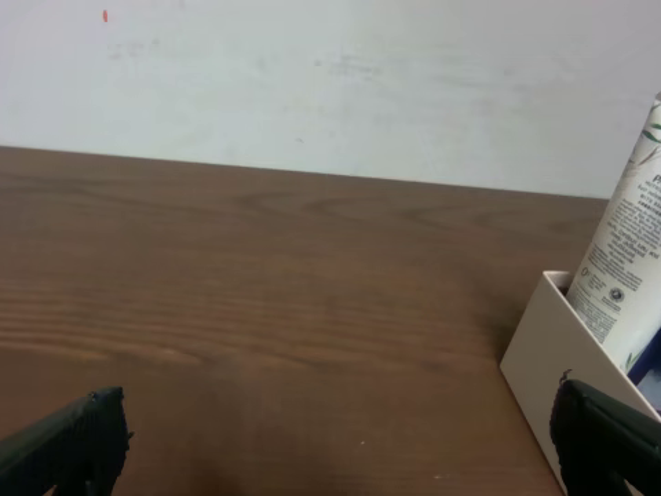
- the tube at pixel x=658, y=236 less than 30 cm from the end effector fingertips
Answer yes or no.
- yes
